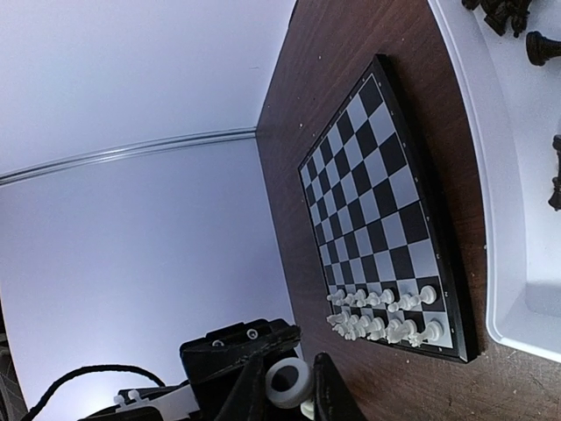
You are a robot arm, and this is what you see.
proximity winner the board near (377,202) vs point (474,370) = point (474,370)
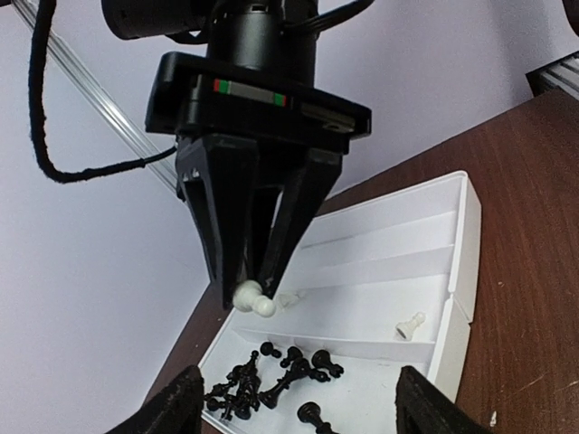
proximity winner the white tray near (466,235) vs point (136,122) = white tray near (466,235)
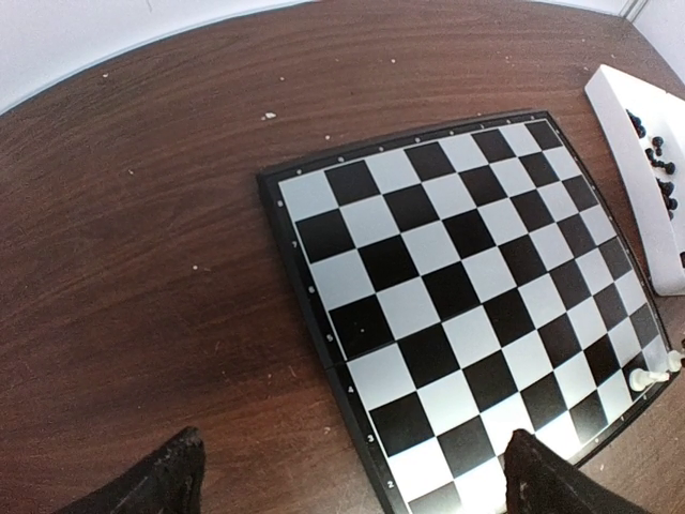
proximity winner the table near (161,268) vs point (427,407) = point (427,407)
